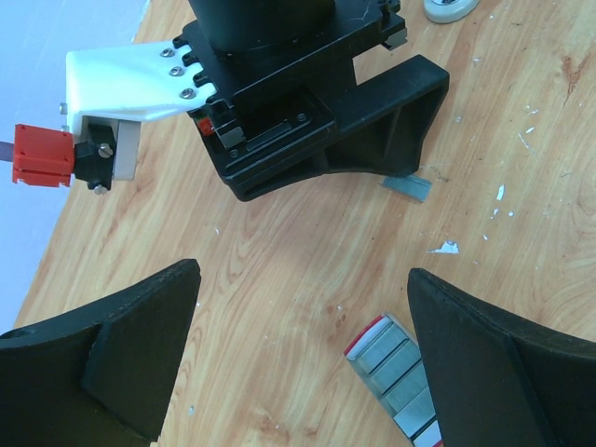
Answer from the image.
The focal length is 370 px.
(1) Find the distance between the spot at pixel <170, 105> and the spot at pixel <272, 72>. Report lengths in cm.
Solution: around 4.2 centimetres
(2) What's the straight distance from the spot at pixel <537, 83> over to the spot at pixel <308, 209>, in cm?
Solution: around 16.1 centimetres
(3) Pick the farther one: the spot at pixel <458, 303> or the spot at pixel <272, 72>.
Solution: the spot at pixel <272, 72>
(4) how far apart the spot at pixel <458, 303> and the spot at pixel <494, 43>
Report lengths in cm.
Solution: around 19.5 centimetres
